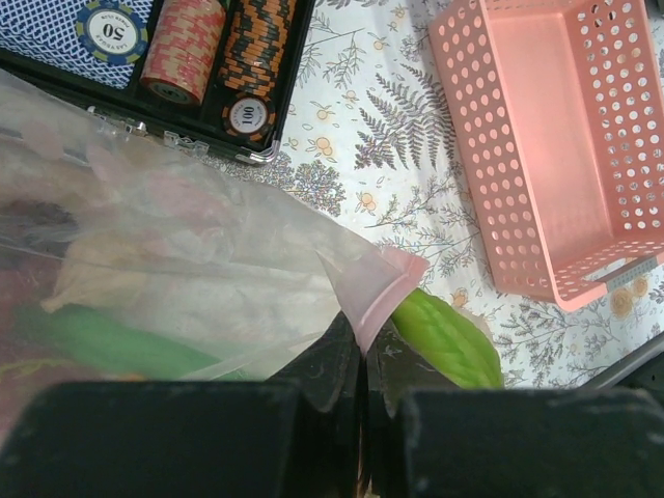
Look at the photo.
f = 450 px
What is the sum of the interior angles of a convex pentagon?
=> The interior angles of a convex pentagon sum to 540 degrees.
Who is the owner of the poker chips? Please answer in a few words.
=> The photo cannot show that.
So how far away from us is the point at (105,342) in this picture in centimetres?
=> approximately 31.3 cm
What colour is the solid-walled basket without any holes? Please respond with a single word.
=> Perforated
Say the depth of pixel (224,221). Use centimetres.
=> approximately 34.4 cm
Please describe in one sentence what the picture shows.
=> A dark gripper is holding the edge of a translucent plastic bag with green items in and beside it, above a table with a floral-patterned cover on which there are also a case of gaming chips and a perforated basket.
